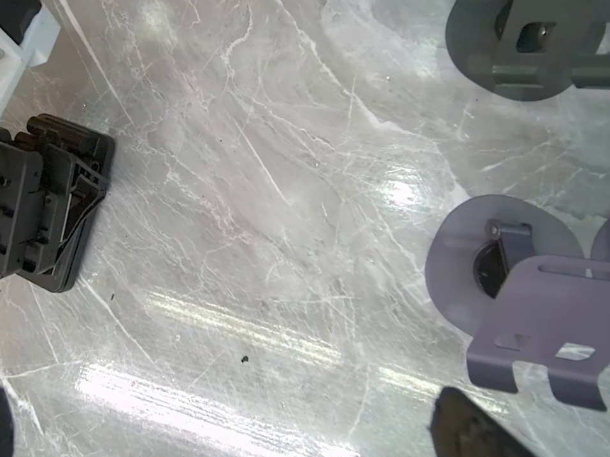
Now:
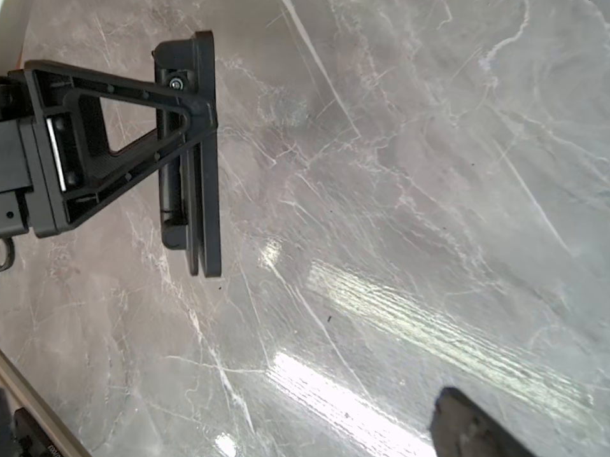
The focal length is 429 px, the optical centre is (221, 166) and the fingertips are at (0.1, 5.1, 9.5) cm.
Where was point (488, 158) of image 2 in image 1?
[231, 135]
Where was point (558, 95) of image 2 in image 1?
[274, 83]
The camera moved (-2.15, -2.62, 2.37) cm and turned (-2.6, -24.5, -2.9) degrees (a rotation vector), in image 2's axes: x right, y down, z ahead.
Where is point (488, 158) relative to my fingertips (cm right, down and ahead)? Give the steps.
Match in image 1: (231, 135)
Lens distortion: small
Corrected for the turn = (231, 135) rotated by (2.6, 24.5, 2.9) degrees = (432, 116)
Parallax in x = 432 - 488 = -56 px
Pixels from centre = 432 - 221 = 211 px
Depth = (focal length * move right - pixels from centre * move ahead) / parallax = (429 * (-2.15) - 211 * 2.37) / (-56) = (-922.35 - 500.07) / (-56) = -1422.42 / (-56) = 25.4 cm
Right of the camera = (x - centre x) * depth / focal length = (488 - 221) * 25.4 / 429 = 15.8 cm
Down from the camera = (y - centre y) * depth / focal length = (158 - 166) * 25.4 / 429 = -0.5 cm
Offset = (right, down, depth) - fingertips = (15.8, -0.5, 25.4) - (0.1, 5.1, 9.5) = (15.7, -5.6, 15.9) cm
Between the fingers? no
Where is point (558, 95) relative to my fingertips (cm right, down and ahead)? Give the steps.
Match in image 1: (274, 83)
Lens distortion: small
Corrected for the turn = (274, 83) rotated by (2.6, 24.5, 2.9) degrees = (492, 55)
Parallax in x = 492 - 558 = -66 px
Pixels from centre = 492 - 221 = 271 px
Depth = (focal length * move right - pixels from centre * move ahead) / parallax = (429 * (-2.15) - 271 * 2.37) / (-66) = (-922.35 - 642.27) / (-66) = -1564.62 / (-66) = 23.7 cm
Right of the camera ≈ 18.7 cm
Down from the camera ≈ -3.7 cm
Offset = (right, down, depth) - fingertips = (18.7, -3.7, 23.7) - (0.1, 5.1, 9.5) = (18.6, -8.8, 14.2) cm
Between the fingers? no
